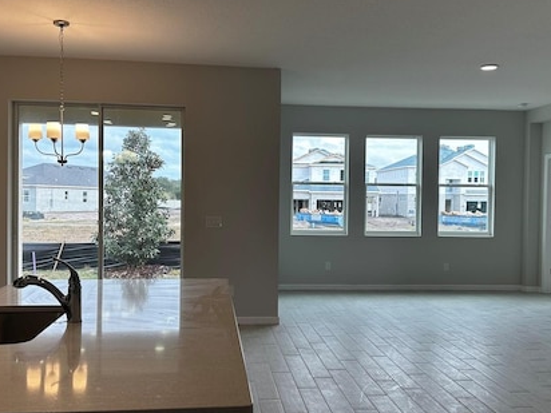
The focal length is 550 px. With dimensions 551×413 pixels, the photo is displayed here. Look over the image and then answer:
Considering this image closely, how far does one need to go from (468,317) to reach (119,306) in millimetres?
5216

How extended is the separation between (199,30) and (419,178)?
5035 millimetres

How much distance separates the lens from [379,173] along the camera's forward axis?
8.54 meters

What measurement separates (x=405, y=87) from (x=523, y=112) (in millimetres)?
2872

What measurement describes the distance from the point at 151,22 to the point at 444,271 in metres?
6.04

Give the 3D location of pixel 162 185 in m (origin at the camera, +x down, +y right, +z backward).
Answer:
(-0.23, -1.20, -5.88)

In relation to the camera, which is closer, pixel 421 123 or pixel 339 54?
pixel 339 54

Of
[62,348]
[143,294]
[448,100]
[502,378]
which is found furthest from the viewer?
[448,100]

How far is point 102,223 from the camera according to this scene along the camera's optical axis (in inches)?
229

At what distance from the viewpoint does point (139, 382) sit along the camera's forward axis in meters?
1.30

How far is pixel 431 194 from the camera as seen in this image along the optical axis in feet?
28.0

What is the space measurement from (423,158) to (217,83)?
3985 millimetres

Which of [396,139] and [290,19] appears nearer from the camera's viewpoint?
[290,19]

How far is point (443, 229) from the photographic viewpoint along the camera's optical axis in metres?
8.61

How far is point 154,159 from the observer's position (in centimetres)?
587

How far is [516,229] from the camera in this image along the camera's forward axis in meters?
8.60

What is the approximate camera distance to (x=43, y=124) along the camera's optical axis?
18.7ft

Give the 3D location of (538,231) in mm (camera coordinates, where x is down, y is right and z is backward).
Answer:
(393, 4068, -8471)

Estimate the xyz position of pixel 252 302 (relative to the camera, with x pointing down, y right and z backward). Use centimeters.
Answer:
(104, -25, -594)

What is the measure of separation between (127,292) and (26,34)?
325cm

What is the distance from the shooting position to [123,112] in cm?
582

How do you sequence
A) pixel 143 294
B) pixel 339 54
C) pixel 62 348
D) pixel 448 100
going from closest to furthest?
pixel 62 348, pixel 143 294, pixel 339 54, pixel 448 100

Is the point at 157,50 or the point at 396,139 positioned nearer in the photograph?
the point at 157,50
